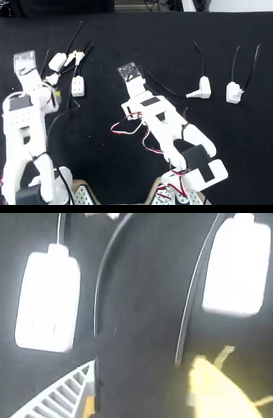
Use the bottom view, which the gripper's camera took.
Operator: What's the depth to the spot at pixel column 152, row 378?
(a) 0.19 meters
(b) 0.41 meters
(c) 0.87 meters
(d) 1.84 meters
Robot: a
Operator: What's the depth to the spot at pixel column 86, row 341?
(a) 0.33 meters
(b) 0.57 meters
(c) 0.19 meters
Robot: c
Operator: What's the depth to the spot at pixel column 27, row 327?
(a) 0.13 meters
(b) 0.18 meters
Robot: b
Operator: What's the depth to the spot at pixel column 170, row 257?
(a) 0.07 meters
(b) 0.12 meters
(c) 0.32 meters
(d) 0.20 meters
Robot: d
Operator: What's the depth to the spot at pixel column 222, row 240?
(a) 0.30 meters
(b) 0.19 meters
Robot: b
